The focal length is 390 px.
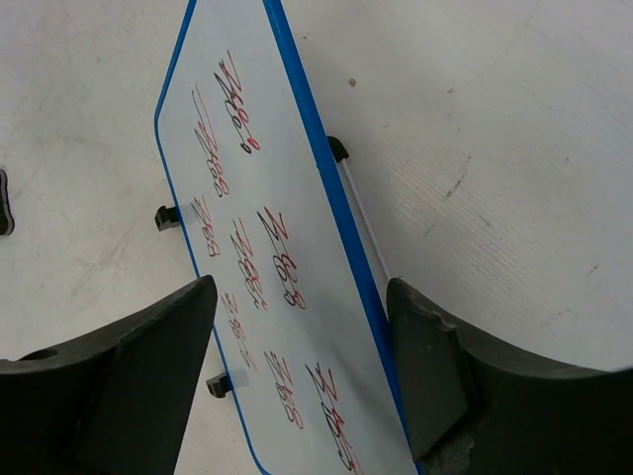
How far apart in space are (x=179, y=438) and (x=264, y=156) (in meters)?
0.122

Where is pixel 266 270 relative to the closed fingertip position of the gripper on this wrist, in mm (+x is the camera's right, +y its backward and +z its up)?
(-21, -62, 2)

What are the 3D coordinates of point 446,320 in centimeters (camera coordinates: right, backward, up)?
(3.4, -10.1, -2.0)

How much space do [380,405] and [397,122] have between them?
0.211 meters

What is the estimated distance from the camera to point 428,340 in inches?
3.70

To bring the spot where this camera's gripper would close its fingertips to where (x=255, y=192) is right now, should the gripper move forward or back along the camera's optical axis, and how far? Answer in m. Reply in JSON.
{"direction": "forward", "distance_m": 0.050}

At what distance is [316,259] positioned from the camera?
167mm

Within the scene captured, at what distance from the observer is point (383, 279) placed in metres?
0.299

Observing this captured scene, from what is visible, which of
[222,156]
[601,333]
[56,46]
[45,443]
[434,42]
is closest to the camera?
[45,443]

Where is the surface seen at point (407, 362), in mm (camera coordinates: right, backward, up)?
(27, -115, -35)

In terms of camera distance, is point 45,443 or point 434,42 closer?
point 45,443

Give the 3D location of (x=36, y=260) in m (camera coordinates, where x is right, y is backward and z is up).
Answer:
(-0.294, -0.401, -0.018)

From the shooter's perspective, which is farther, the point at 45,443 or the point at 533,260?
the point at 533,260

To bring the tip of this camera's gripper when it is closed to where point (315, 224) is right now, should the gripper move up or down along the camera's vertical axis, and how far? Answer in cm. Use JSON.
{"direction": "up", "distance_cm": 2.5}

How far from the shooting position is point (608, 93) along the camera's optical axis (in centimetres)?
25.3

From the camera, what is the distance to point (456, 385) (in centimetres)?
7.4

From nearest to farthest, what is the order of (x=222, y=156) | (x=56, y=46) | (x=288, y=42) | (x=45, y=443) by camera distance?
(x=45, y=443) < (x=288, y=42) < (x=222, y=156) < (x=56, y=46)

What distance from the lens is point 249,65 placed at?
0.173 meters

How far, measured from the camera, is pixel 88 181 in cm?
37.8

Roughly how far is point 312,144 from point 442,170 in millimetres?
165

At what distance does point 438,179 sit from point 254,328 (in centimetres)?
16.8

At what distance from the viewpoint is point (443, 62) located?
0.921 ft

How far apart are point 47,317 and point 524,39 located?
1.626 ft

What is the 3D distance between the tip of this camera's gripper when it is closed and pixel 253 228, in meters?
0.074

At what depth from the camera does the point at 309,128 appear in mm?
148

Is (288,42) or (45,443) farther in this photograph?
(288,42)

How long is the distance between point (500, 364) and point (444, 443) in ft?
0.079
